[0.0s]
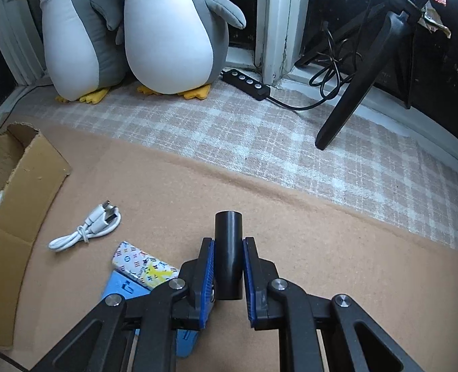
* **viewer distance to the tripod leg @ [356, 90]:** 14.5 cm
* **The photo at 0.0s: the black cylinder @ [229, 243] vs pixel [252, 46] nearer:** The black cylinder @ [229, 243]
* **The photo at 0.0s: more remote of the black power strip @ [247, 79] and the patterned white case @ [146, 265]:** The black power strip
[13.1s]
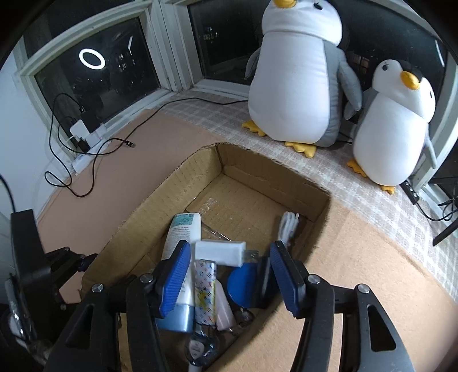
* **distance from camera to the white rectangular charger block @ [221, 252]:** 16.4 cm
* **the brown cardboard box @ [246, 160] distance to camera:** 21.8 cm
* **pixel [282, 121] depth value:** 25.0 cm
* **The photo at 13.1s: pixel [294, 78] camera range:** 19.5 cm
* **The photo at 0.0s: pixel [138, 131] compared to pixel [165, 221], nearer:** Pixel [165, 221]
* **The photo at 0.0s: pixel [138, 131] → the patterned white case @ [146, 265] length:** 15.0 cm
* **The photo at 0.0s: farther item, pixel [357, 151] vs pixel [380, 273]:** Pixel [357, 151]
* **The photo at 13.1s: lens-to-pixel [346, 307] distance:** 5.6 cm
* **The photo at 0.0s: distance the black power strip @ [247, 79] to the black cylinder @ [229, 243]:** 21.4 cm
